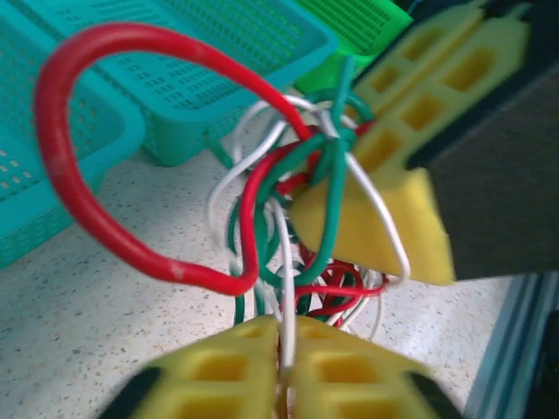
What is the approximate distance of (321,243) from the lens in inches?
3.00

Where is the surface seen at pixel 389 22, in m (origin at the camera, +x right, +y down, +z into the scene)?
(0.187, -0.316, 0.570)

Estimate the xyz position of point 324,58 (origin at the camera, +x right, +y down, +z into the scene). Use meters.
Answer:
(0.048, -0.161, 0.360)

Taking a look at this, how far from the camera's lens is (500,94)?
56 mm

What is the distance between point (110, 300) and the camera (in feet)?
0.839

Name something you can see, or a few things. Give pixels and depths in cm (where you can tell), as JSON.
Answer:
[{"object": "white strand", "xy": [286, 262]}, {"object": "knot", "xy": [325, 144], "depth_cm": 7.5}]

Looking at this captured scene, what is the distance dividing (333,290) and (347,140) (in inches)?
1.61

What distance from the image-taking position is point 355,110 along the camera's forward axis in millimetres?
85

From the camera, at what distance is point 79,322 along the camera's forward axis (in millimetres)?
241

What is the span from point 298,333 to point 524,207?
0.178 feet

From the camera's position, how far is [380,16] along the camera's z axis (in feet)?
1.883

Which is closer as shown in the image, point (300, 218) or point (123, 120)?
point (300, 218)

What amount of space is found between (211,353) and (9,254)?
8.91 inches

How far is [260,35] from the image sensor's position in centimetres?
43.0

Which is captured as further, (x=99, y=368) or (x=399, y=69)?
(x=99, y=368)

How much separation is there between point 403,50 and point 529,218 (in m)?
0.053

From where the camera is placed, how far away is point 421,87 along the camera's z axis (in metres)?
0.075
